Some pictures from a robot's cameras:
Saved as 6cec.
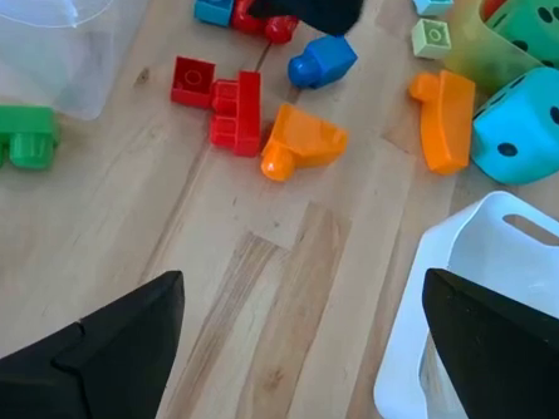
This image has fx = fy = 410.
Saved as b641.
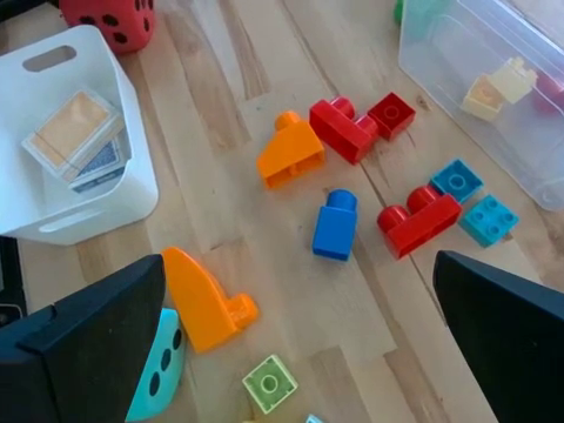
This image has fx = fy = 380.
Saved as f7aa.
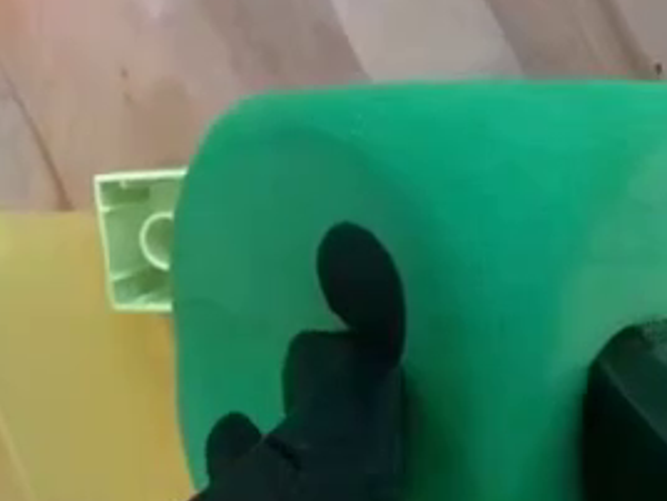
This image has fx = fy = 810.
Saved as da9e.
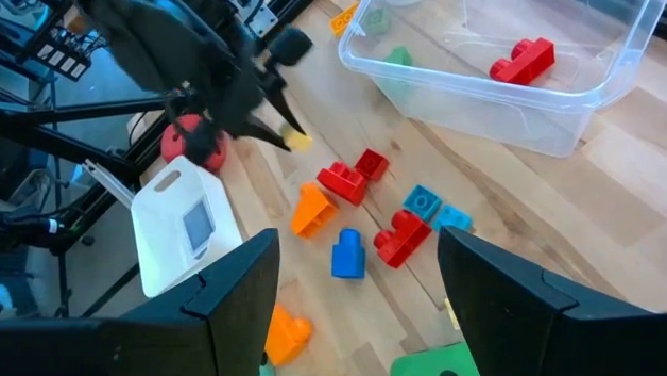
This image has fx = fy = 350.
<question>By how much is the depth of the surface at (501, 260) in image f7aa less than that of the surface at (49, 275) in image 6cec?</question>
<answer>0.192 m</answer>
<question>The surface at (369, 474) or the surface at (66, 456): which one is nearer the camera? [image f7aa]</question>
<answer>The surface at (369, 474)</answer>
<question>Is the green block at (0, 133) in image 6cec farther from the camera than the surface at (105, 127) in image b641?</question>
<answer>No</answer>
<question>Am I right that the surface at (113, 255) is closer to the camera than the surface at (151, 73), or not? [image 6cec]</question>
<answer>Yes</answer>
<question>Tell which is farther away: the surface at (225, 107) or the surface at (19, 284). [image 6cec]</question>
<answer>The surface at (225, 107)</answer>
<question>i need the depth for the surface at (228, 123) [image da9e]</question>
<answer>0.343 m</answer>
